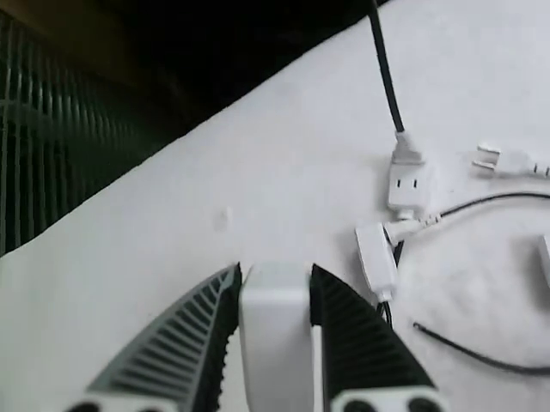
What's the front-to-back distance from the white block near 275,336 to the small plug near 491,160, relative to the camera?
roughly 6.3 inches
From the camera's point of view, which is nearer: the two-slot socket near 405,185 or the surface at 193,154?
the two-slot socket near 405,185
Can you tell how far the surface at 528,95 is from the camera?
roughly 11.3 inches
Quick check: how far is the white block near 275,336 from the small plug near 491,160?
roughly 9.2 inches
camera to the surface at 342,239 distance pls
roughly 12.4 inches
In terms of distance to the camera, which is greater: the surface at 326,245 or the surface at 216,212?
the surface at 216,212
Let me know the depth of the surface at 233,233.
roughly 14.3 inches
